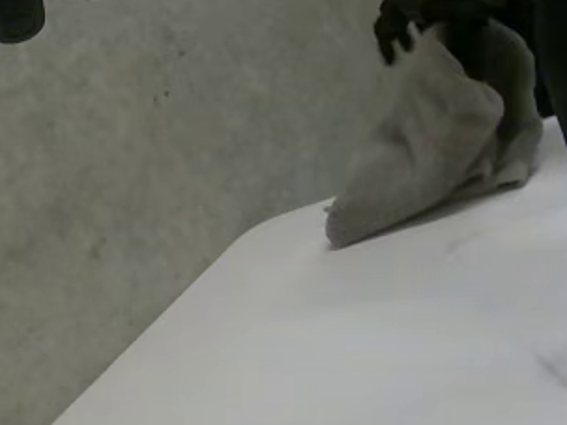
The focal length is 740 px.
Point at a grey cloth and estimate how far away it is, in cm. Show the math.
Pixel: (457, 137)
Opposite edges: (401, 62), (449, 199)
Size in pixels = √((449 − 401)² + (199 − 62)²) = 145 px
True size ≈ 12.6 cm
Distance from the camera = focal length × true size / size in pixels = 740 × 12.6 / 145 = 64.3 cm
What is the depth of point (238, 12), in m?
1.09
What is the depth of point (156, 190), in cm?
89.7
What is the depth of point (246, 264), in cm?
84.1
